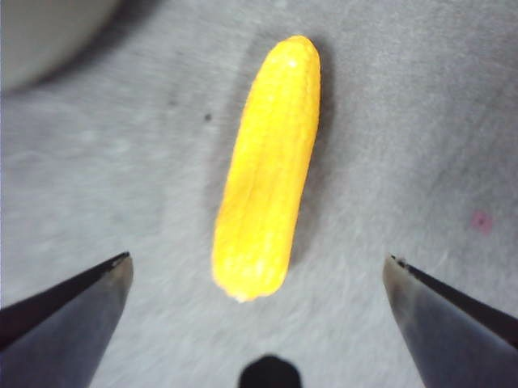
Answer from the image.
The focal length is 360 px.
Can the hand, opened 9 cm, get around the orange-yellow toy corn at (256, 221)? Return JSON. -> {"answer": true}
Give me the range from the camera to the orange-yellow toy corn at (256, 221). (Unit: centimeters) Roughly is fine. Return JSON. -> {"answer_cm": 18}
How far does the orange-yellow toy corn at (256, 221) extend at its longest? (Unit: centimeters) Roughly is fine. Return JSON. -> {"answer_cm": 14}
